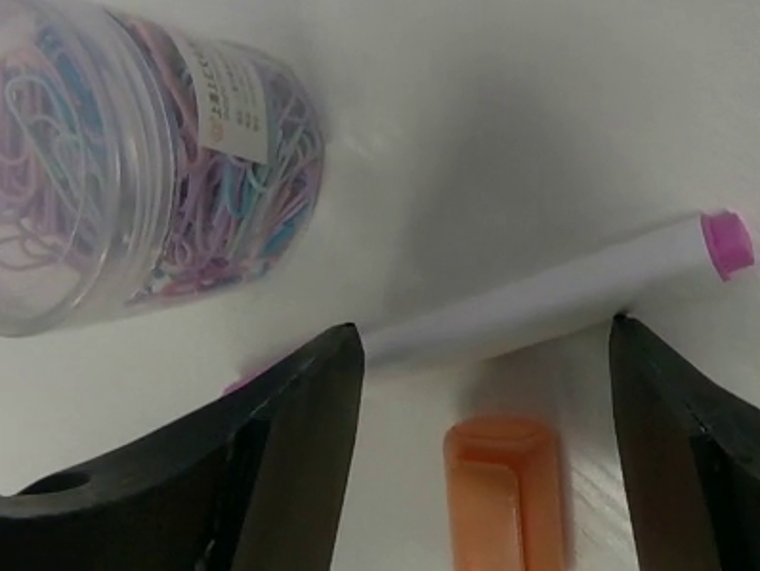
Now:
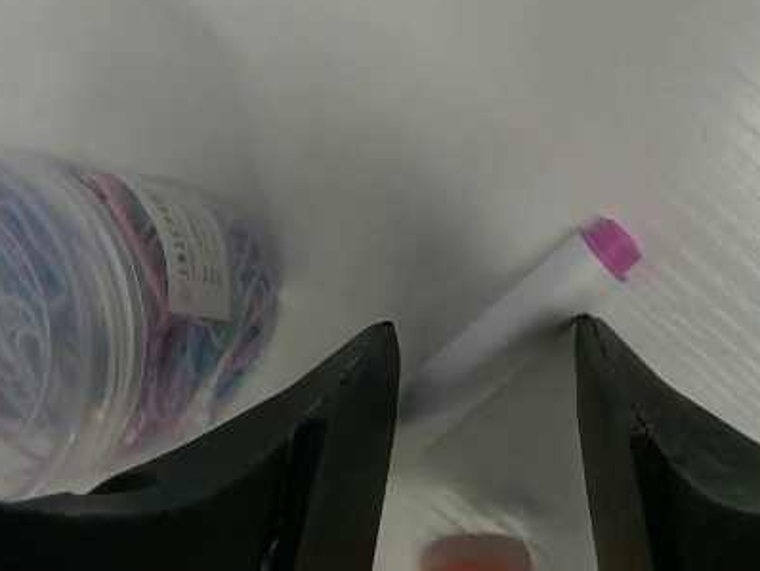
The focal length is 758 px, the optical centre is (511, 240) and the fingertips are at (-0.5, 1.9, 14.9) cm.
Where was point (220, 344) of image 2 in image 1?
[261, 187]
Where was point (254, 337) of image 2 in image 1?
[301, 188]
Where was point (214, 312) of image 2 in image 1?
[251, 154]
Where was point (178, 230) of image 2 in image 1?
[213, 73]
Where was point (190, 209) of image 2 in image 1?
[229, 57]
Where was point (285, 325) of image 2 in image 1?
[334, 182]
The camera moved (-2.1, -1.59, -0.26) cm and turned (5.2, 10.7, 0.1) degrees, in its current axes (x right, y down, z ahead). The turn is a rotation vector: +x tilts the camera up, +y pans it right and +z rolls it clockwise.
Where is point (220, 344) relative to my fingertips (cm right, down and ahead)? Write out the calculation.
Match in image 1: (261, 187)
Lens distortion: small
Without the rotation = (261, 187) rotated by (-5.2, -10.7, -0.1) degrees = (92, 255)
Disparity in x = 92 - 220 = -128 px
Pixels from centre = 92 - 511 = -419 px
Depth = (focal length · move right - pixels from centre · move ahead) / disparity = (758 · (-2.1) - (-419) · (-0.26)) / (-128) = (-1591.8 - 108.94) / (-128) = -1700.74 / (-128) = 13.3 cm
Right of the camera = (x - centre x) · depth / focal length = (220 - 511) · 13.3 / 758 = -5.1 cm
Down from the camera = (y - centre y) · depth / focal length = (344 - 240) · 13.3 / 758 = 1.8 cm
Offset = (right, down, depth) - fingertips = (-5.1, 1.8, 13.3) - (-0.5, 1.9, 14.9) = (-4.6, -0.1, -1.6) cm
Between the fingers? maybe
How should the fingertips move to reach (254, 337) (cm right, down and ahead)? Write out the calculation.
Match in image 1: (301, 188)
Lens distortion: small
Without the rotation = (301, 188) rotated by (-5.2, -10.7, -0.1) degrees = (139, 256)
Disparity in x = 139 - 254 = -115 px
Pixels from centre = 139 - 511 = -372 px
Depth = (focal length · move right - pixels from centre · move ahead) / disparity = (758 · (-2.1) - (-372) · (-0.26)) / (-115) = (-1591.8 - 96.72) / (-115) = -1688.52 / (-115) = 14.7 cm
Right of the camera = (x - centre x) · depth / focal length = (254 - 511) · 14.7 / 758 = -5.0 cm
Down from the camera = (y - centre y) · depth / focal length = (337 - 240) · 14.7 / 758 = 1.9 cm
Offset = (right, down, depth) - fingertips = (-5.0, 1.9, 14.7) - (-0.5, 1.9, 14.9) = (-4.5, 0.0, -0.2) cm
Between the fingers? maybe
